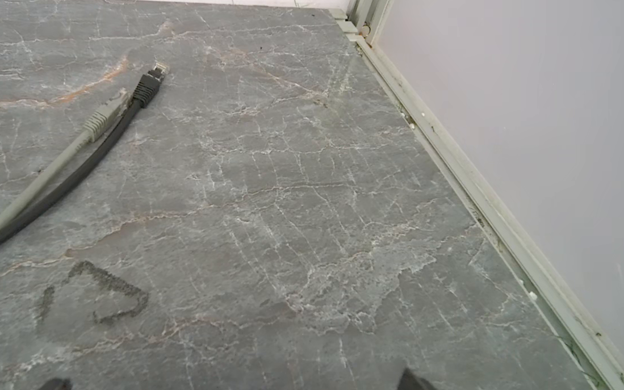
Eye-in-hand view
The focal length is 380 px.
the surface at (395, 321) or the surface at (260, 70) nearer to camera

The surface at (395, 321).

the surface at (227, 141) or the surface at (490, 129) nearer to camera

The surface at (227, 141).

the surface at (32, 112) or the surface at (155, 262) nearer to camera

The surface at (155, 262).

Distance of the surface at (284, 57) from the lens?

34.3 cm.

